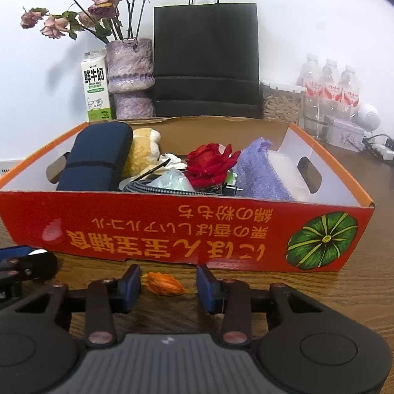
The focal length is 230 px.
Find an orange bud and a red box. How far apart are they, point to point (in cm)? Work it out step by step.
Orange bud: at (164, 284), depth ≈ 15.8 cm
Red box: at (168, 236), depth ≈ 15.8 cm
Gap in the image plane ≈ 3.4 cm
Depth gap = 15.8 - 15.8 = 0.0 cm
Distance = √(gap in the image plane² + depth gap²) = √(3.4² + 0.0²) = 3.4 cm
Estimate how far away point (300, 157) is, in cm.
25.1
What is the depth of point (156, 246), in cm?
16.6
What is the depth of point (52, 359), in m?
0.04
